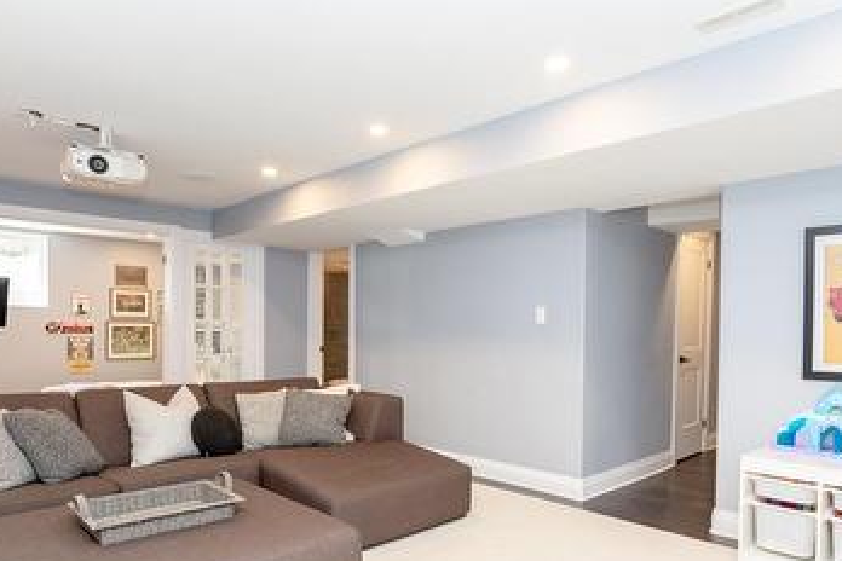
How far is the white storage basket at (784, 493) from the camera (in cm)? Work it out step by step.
Endpoints: (751, 487), (817, 497)
True size: about 32.5 cm
Size in pixels = sqrt((817 - 751)^2 + (497 - 487)^2) = 67 px
Focal length: about 580 px
Distance = focal length * true size / size in pixels = 580 * 32.5 / 67 = 281.3 cm
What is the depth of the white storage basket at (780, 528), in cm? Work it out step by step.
Endpoints: (751, 531), (816, 532)
True size: about 31.6 cm
Size in pixels = sqrt((816 - 751)^2 + (532 - 531)^2) = 65 px
Distance = focal length * true size / size in pixels = 580 * 31.6 / 65 = 282.0 cm
